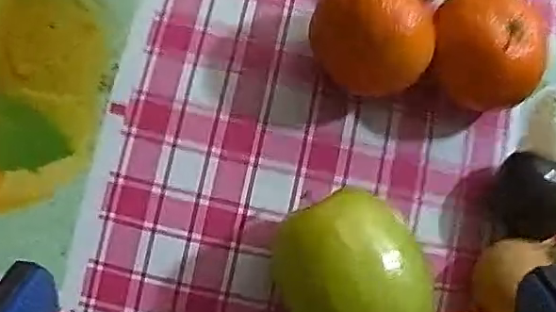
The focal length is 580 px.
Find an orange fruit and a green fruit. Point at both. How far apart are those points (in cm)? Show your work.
Orange fruit: at (374, 25), depth ≈ 15.4 cm
Green fruit: at (353, 276), depth ≈ 13.5 cm
Gap in the image plane ≈ 6.3 cm
Depth gap = 15.4 - 13.5 = 1.9 cm
Total distance = √(gap in the image plane² + depth gap²) = √(6.3² + 1.9²) = 6.6 cm
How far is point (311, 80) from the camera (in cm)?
18.2
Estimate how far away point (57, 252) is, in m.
0.159
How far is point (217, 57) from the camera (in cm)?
18.0
